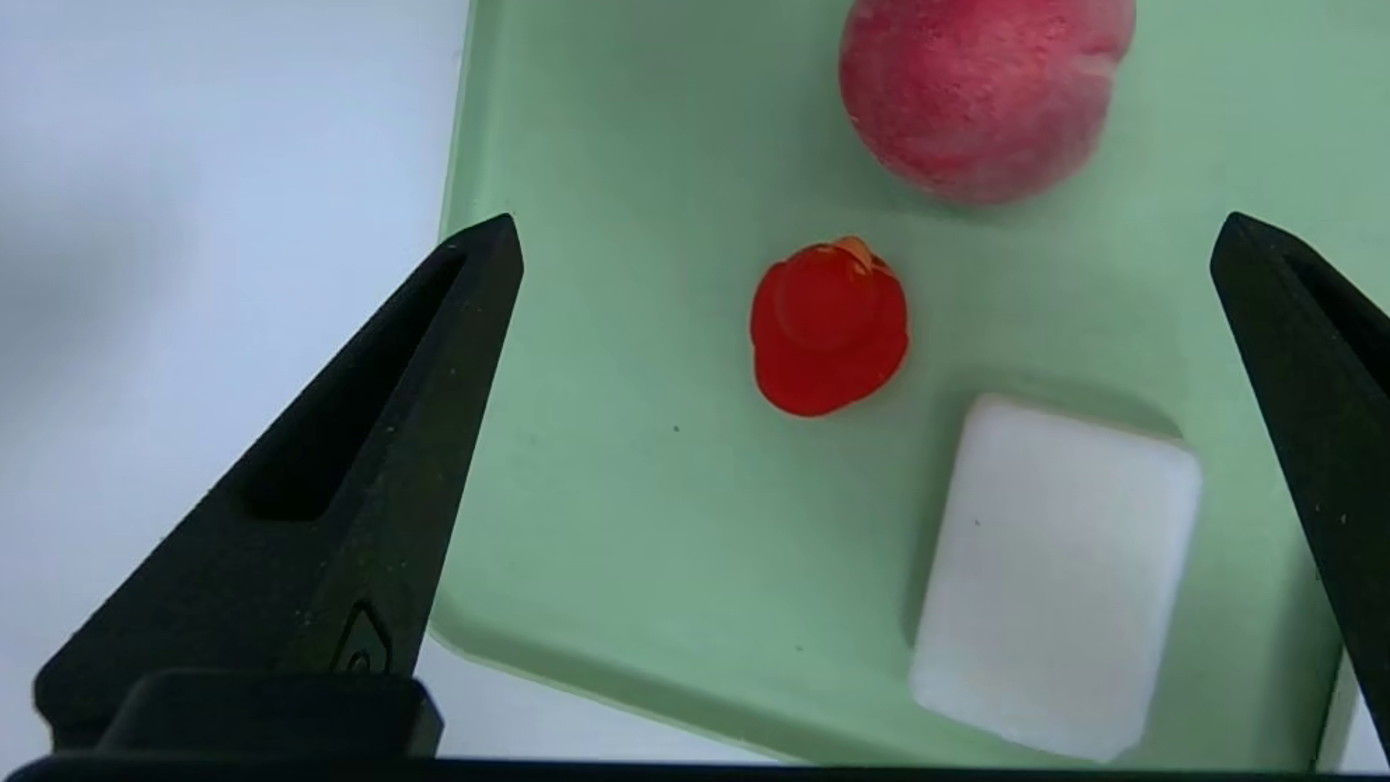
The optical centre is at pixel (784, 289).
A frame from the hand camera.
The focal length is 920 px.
**camera frame is x right, y down, z forward. where is the red duck, in cm?**
[1.2, 1.0, 24.1]

